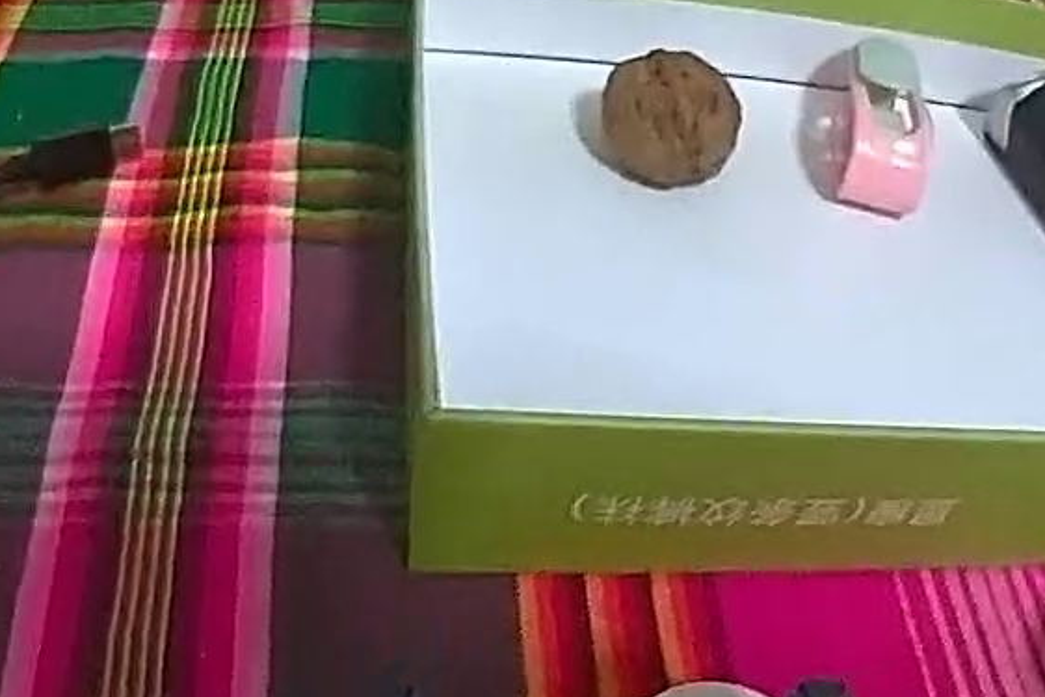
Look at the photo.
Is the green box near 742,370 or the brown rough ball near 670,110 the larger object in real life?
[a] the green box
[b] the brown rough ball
a
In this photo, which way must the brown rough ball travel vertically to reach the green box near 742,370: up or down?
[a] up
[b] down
b
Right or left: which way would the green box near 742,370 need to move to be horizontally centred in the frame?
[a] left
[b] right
a
